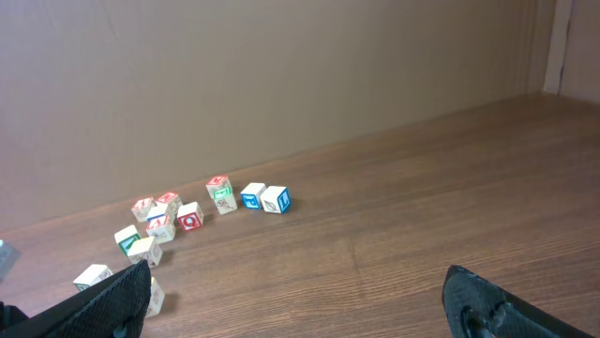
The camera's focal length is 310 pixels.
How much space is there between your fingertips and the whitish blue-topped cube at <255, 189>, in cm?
I'd put it at 39.2 cm.
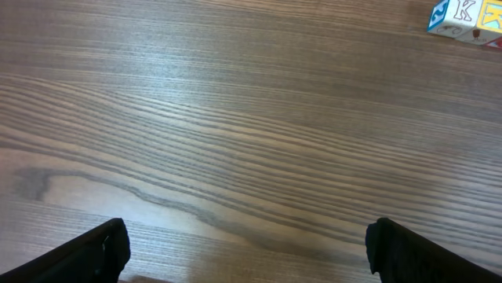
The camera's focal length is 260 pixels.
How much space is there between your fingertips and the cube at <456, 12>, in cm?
I'd put it at 30.1 cm.
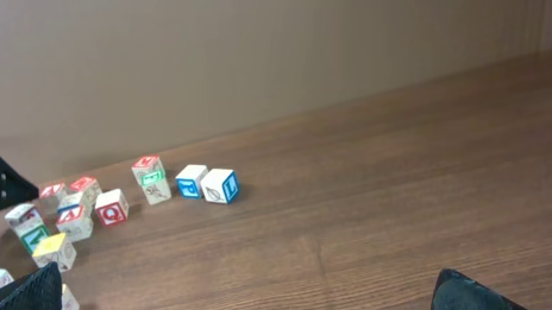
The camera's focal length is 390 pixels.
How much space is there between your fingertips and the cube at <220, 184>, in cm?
I'd put it at 35.2 cm.
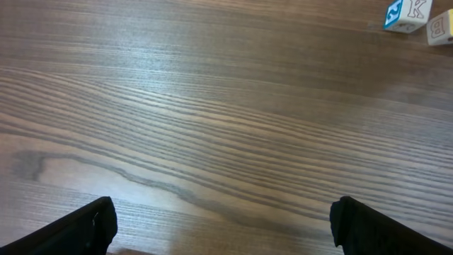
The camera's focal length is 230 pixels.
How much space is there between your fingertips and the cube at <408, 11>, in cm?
I'd put it at 29.9 cm.
